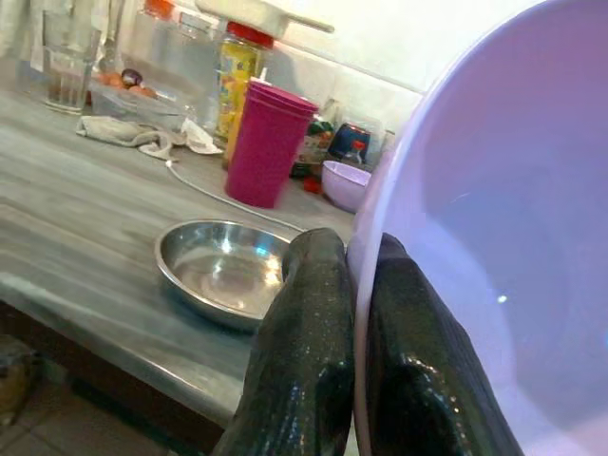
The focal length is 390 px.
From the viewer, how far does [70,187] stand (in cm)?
41.1

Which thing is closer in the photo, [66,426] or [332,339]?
[332,339]

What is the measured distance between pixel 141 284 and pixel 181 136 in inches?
19.09

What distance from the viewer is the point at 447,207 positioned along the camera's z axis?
12.1 cm

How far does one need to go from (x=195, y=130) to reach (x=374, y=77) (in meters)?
0.397

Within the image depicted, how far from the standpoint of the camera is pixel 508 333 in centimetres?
13.3

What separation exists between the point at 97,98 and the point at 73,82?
1.66 inches

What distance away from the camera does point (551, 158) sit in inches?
4.87

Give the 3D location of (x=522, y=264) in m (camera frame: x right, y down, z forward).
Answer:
(0.075, 0.016, 0.133)

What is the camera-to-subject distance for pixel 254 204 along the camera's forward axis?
559 millimetres

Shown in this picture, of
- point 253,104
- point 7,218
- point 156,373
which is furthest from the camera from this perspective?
point 253,104

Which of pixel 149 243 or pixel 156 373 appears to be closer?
pixel 156 373

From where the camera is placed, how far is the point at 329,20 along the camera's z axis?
32.69 inches

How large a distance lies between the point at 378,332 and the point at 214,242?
32.2 cm

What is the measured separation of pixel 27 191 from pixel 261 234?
0.750 feet

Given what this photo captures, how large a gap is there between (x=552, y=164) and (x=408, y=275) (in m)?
0.088

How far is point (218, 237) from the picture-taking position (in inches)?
14.68

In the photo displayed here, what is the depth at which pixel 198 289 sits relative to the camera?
31.0 centimetres

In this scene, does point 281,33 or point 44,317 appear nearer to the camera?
point 44,317

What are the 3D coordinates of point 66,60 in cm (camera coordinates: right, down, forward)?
(-39.5, -26.1, 63.7)

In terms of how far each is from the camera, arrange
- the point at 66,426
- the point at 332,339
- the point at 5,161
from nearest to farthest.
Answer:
the point at 332,339
the point at 5,161
the point at 66,426

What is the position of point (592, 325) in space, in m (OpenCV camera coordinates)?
(0.101, 0.038, 0.135)

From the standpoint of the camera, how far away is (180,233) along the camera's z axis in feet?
1.118
